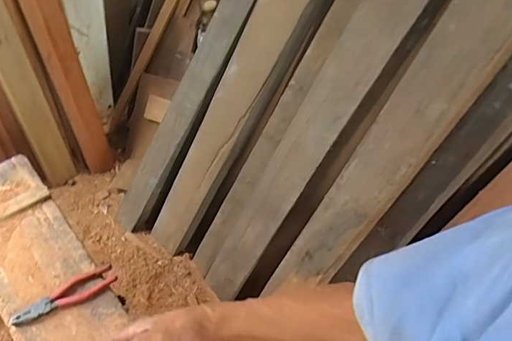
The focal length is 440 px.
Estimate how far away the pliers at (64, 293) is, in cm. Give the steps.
Opposite edges: (11, 325), (113, 274)
True size across the line of sight ~ 20.4 cm
Size in pixels = sqrt((113 - 11)**2 + (325 - 274)**2) = 114 px
Distance from the camera = focal length * true size / size in pixels = 440 * 20.4 / 114 = 78.7 cm
